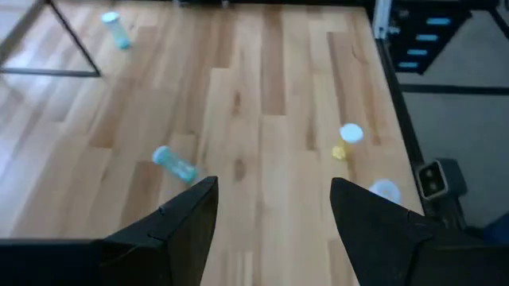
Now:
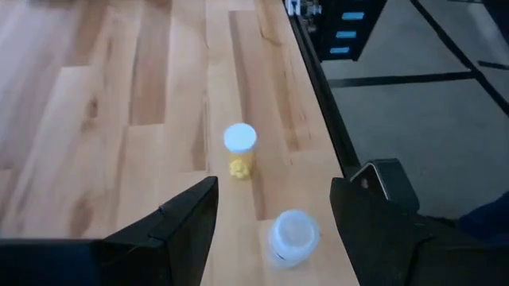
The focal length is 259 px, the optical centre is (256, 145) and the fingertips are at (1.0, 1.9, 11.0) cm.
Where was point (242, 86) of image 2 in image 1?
[339, 94]
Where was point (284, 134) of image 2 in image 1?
[369, 132]
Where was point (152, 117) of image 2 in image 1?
[277, 110]
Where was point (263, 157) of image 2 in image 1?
[354, 147]
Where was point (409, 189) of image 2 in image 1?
[461, 181]
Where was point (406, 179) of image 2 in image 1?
[460, 175]
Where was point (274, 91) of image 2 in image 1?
[362, 100]
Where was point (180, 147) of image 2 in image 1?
[297, 133]
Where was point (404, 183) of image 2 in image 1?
[458, 177]
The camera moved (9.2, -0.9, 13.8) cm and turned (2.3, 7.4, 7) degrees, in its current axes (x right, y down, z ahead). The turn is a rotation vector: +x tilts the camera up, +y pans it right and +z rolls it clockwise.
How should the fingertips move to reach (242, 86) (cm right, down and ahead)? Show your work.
In image 1: (339, 94)
Lens distortion: small
With the camera's turn undone = (339, 94) rotated by (-2.3, -7.4, -7) degrees = (297, 99)
Disparity in x = 297 - 242 = 55 px
Pixels from centre = 297 - 256 = 41 px
Depth = (focal length * move right - pixels from centre * move ahead) / disparity = (259 * 9.2 - 41 * 13.8) / 55 = (2382.8 - 565.8) / 55 = 1817 / 55 = 33.0 cm
Right of the camera = (x - centre x) * depth / focal length = (242 - 256) * 33.0 / 259 = -1.8 cm
Down from the camera = (y - centre y) * depth / focal length = (86 - 145) * 33.0 / 259 = -7.5 cm
Offset = (right, down, depth) - fingertips = (-1.8, -7.5, 33.0) - (1.0, 1.9, 11.0) = (-2.8, -9.4, 22.0) cm
Between the fingers? no
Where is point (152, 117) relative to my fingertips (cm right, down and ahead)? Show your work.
In image 1: (277, 110)
Lens distortion: small
With the camera's turn undone = (277, 110) rotated by (-2.3, -7.4, -7) degrees = (240, 120)
Disparity in x = 240 - 152 = 88 px
Pixels from centre = 240 - 256 = -16 px
Depth = (focal length * move right - pixels from centre * move ahead) / disparity = (259 * 9.2 - (-16) * 13.8) / 88 = (2382.8 - (-220.8)) / 88 = 2603.6 / 88 = 29.6 cm
Right of the camera = (x - centre x) * depth / focal length = (152 - 256) * 29.6 / 259 = -11.9 cm
Down from the camera = (y - centre y) * depth / focal length = (117 - 145) * 29.6 / 259 = -3.2 cm
Offset = (right, down, depth) - fingertips = (-11.9, -3.2, 29.6) - (1.0, 1.9, 11.0) = (-12.9, -5.1, 18.6) cm
Between the fingers? no
